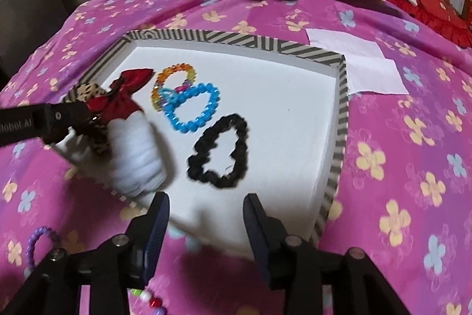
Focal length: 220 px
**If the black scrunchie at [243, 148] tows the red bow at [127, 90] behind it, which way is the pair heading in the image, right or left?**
Right.

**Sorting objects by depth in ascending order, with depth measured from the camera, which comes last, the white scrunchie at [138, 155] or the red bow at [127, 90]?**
The red bow.

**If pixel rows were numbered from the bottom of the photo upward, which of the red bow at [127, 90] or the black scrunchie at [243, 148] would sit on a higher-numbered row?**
The red bow.

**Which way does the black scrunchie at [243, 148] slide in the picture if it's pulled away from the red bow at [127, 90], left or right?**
Right.

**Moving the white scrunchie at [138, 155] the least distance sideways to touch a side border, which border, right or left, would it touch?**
Left.

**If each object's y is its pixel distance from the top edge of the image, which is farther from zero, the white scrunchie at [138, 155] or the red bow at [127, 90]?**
The white scrunchie.

